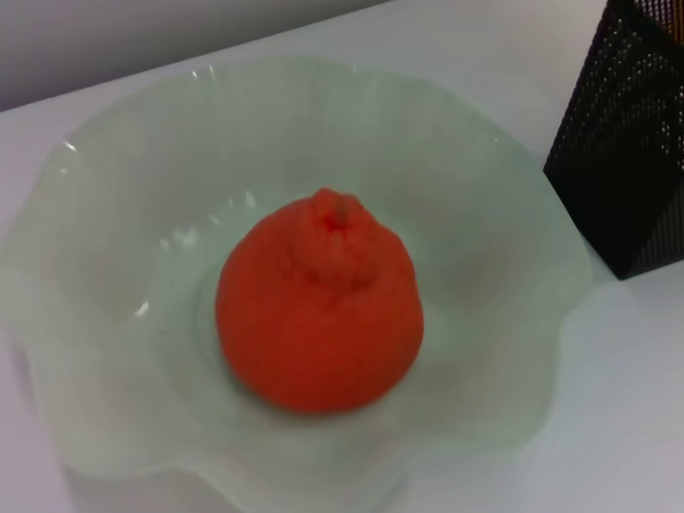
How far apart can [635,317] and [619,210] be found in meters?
0.050

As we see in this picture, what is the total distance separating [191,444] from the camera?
0.862 feet

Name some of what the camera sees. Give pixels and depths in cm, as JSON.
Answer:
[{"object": "fruit plate", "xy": [115, 191], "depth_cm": 30.3}, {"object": "black pen holder", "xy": [642, 157], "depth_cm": 29.5}, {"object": "orange", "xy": [321, 317], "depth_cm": 25.3}]

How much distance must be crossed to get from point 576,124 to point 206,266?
18.3cm

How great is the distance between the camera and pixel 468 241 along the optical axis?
318mm

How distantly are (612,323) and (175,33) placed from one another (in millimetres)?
291

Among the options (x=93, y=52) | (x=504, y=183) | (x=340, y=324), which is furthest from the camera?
(x=93, y=52)

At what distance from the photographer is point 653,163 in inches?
11.40

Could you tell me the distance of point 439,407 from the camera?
0.279 m

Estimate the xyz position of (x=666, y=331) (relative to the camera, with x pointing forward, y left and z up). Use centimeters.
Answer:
(31.8, -14.6, -3.4)

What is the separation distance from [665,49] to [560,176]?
0.092 m

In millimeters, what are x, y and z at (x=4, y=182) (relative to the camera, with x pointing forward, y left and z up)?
(351, 169, 37)

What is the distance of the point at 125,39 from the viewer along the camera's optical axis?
0.406 metres

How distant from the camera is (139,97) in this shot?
30.7 cm

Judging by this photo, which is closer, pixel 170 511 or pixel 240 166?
pixel 170 511

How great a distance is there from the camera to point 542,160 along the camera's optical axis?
1.251ft

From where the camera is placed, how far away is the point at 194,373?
28.7 cm

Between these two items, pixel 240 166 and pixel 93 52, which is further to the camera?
pixel 93 52
